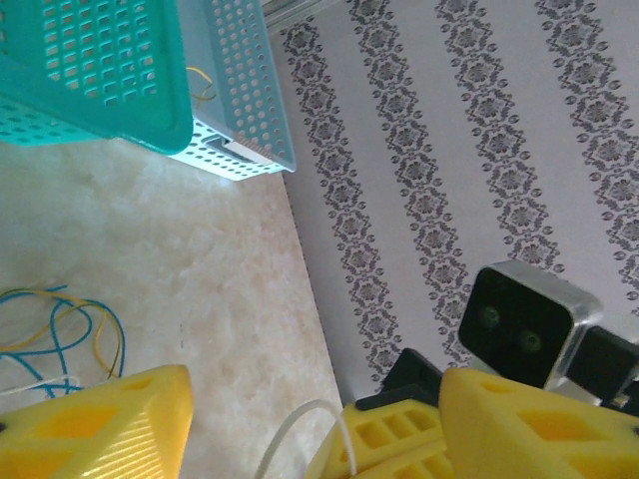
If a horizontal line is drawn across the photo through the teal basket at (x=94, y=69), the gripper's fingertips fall below it.
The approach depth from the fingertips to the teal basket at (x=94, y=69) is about 8 inches.
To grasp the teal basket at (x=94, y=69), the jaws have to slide left.
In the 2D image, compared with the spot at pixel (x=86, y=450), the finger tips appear higher.
